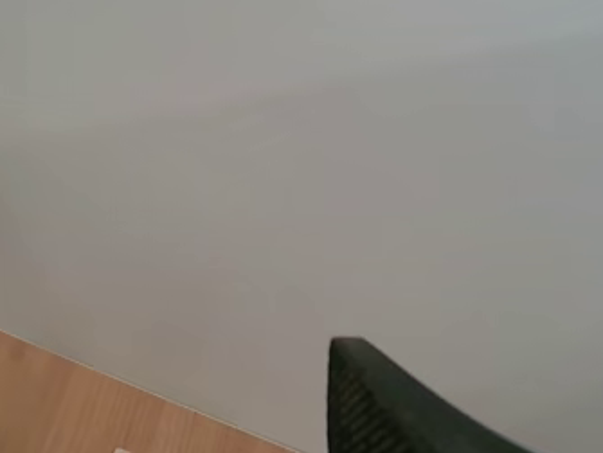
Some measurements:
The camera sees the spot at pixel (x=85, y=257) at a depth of 19.9in.
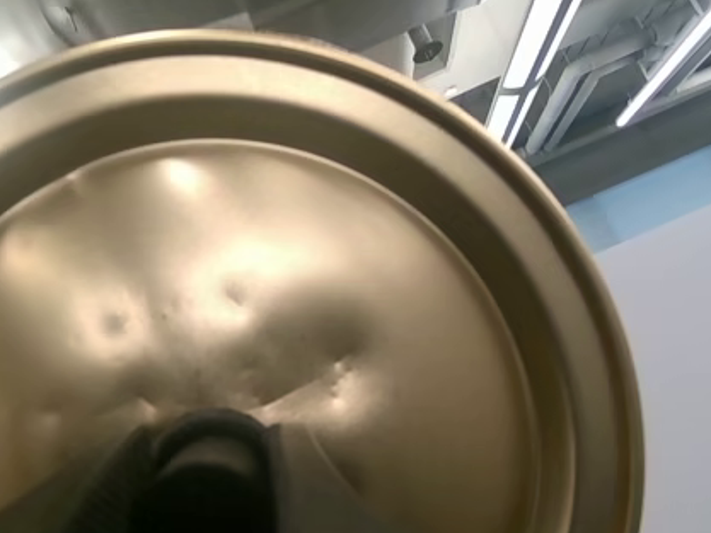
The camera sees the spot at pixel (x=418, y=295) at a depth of 5.6in.
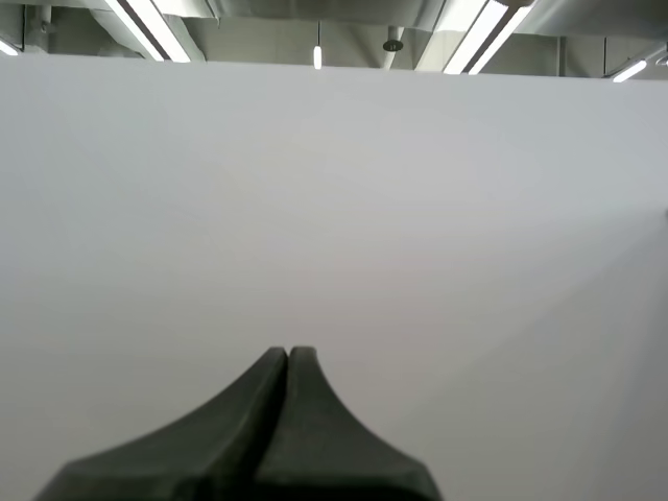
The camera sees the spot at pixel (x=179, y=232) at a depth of 17.7in.
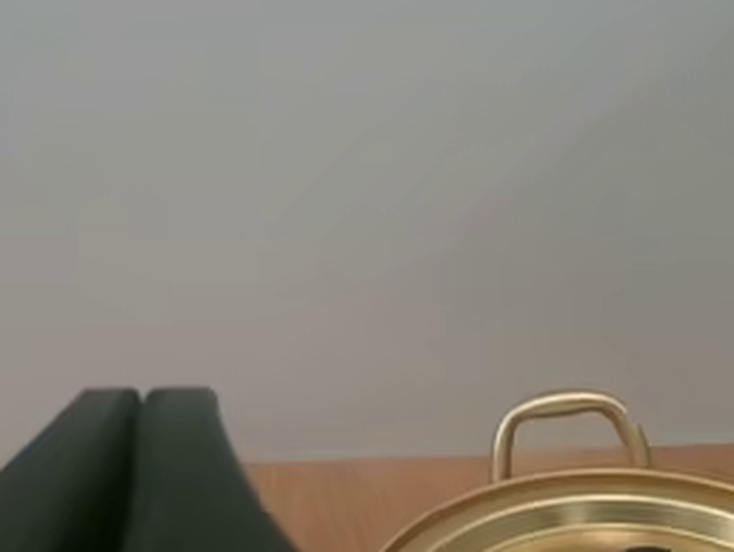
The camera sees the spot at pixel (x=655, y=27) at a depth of 17.5in.
